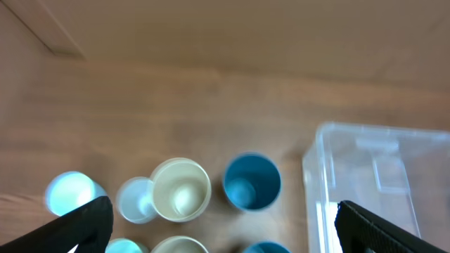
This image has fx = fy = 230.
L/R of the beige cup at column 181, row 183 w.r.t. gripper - Left
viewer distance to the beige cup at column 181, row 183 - 463 millimeters
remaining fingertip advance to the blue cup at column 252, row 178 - 306 millimeters
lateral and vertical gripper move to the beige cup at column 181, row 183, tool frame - 91 millimeters to the left / 235 millimeters down
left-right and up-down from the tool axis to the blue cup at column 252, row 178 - 53 millimeters to the right / 231 millimeters down
